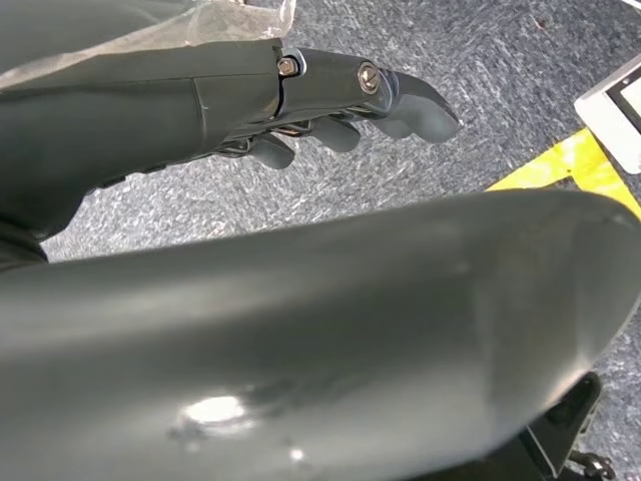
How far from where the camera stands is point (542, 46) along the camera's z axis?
53.5cm

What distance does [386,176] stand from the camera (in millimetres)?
651

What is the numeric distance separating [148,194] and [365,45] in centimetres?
54.2

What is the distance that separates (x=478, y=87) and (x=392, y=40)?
15.0 cm

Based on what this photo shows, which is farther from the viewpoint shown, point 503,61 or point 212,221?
point 212,221

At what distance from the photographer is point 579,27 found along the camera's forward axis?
514 mm

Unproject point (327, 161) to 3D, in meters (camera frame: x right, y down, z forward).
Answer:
(0.011, -0.128, 0.701)

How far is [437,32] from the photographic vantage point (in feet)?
1.97

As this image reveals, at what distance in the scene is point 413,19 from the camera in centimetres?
61.4

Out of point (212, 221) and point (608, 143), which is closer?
point (608, 143)

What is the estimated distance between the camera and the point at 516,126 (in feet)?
1.82

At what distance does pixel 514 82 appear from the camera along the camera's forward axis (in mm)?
553

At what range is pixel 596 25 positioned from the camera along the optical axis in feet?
1.66

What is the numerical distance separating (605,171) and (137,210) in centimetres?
85.0

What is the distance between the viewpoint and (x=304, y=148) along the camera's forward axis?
71.8 cm

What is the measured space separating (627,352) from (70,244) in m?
1.12

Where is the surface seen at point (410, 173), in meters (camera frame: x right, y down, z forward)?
(0.132, -0.098, 0.632)

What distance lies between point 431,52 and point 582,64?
0.19 m

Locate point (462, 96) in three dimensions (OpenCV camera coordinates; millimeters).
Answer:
(195, -198, 586)

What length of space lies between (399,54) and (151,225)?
1.982 ft
